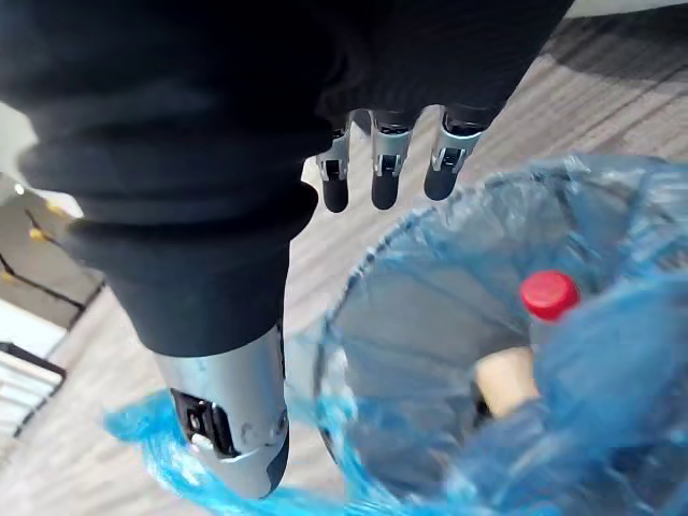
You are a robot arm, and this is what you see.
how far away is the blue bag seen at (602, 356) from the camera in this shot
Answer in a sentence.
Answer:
Its depth is about 12.5 centimetres.
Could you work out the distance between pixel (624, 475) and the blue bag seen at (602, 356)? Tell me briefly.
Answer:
Looks like 5.2 centimetres.
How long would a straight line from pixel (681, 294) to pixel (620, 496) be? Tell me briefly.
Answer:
approx 8.8 centimetres
